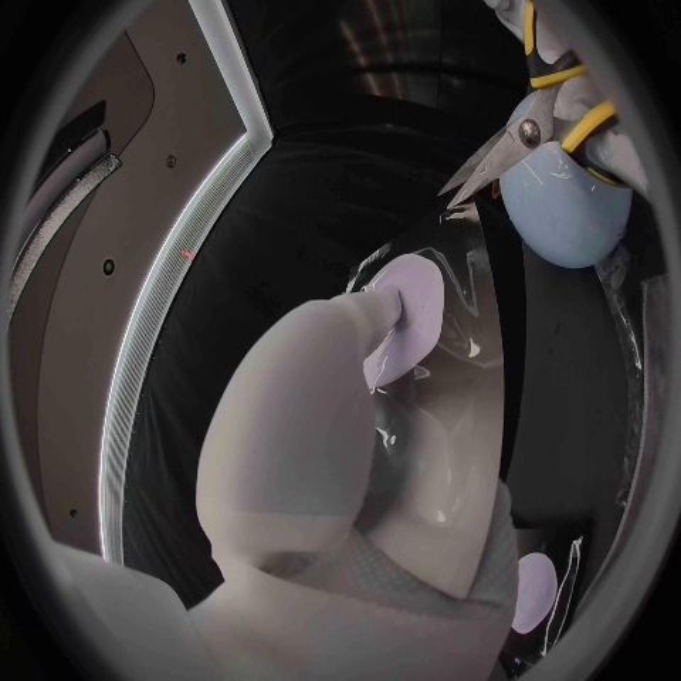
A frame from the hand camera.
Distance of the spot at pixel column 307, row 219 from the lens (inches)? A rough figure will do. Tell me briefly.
Somewhere near 36 inches.
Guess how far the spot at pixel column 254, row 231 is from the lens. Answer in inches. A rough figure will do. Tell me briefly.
Depth: 38 inches.
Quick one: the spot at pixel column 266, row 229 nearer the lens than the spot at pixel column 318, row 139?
Yep.
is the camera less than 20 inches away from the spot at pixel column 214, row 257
Nope.
